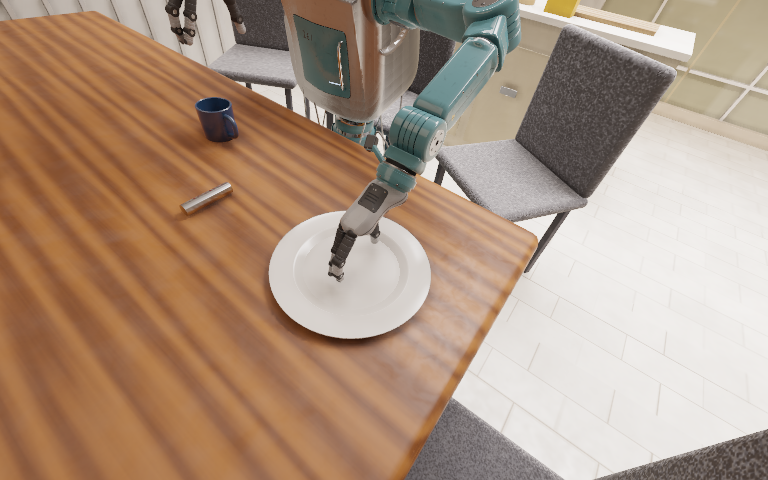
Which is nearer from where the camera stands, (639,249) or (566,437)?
(566,437)

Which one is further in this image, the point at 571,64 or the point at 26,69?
the point at 571,64

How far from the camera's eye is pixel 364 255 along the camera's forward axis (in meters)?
0.61

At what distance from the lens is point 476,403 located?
3.887 feet

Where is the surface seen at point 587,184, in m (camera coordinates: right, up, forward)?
(0.762, 0.208, 1.241)

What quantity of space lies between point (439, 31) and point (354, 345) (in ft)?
2.12

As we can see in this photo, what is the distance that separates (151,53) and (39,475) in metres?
1.26

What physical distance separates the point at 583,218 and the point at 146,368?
86.14 inches

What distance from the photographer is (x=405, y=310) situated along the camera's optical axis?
20.86 inches

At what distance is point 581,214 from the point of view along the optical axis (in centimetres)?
201.6

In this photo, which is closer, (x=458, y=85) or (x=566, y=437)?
(x=458, y=85)

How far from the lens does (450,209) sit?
2.416ft

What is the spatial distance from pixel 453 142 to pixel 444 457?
2.08m

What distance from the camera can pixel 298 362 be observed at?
0.47 m

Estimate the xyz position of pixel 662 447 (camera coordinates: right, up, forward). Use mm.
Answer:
(967, -721, 1151)

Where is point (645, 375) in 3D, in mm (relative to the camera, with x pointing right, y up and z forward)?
(1050, -544, 1331)

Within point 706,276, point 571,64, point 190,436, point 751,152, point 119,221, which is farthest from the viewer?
point 751,152

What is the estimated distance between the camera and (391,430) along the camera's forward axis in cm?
42.2

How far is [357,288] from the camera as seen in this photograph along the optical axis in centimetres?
56.0

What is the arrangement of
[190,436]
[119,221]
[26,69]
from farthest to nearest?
1. [26,69]
2. [119,221]
3. [190,436]

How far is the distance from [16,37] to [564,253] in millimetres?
2408

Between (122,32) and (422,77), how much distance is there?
1266mm

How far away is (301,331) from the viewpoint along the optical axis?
0.50m
